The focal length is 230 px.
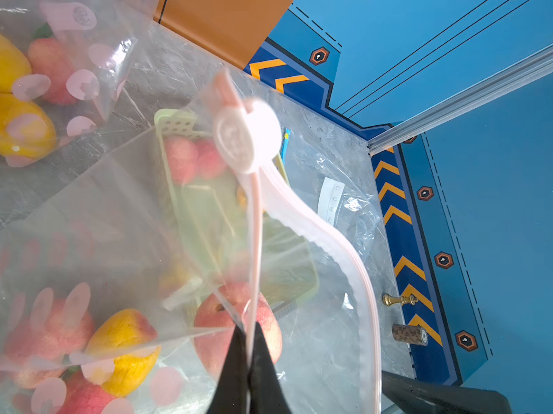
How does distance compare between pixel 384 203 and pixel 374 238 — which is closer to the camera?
pixel 374 238

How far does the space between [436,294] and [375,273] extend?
0.21 m

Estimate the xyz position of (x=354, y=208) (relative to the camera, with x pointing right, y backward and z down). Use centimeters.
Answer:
(21.4, -69.0, 0.2)

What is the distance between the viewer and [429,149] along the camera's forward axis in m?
0.82

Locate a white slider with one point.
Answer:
(245, 137)

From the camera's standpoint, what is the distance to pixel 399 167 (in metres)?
0.88

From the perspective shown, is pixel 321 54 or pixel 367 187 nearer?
pixel 321 54

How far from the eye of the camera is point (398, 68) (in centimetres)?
63.6

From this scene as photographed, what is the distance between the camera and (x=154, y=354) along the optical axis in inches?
8.23

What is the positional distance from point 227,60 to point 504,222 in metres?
0.79

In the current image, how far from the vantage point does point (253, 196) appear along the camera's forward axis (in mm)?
78

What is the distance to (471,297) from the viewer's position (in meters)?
0.69

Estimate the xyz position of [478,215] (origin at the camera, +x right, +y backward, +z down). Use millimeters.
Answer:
(546, -709, 20)

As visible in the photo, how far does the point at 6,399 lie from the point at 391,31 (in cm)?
81.2

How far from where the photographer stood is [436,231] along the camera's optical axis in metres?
0.77

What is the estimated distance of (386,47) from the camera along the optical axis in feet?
1.88

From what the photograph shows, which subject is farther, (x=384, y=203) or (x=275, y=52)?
(x=384, y=203)

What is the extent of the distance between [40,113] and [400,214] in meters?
0.93
